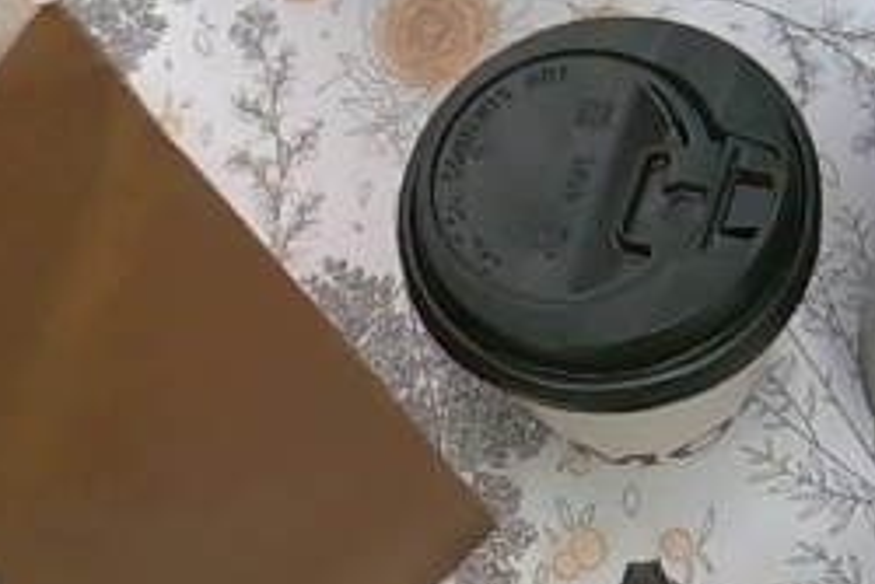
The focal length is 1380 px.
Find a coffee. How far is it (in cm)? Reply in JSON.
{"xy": [607, 225], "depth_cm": 28.5}
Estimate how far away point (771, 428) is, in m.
0.38
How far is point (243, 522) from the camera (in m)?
0.28
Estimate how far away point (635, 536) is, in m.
0.38
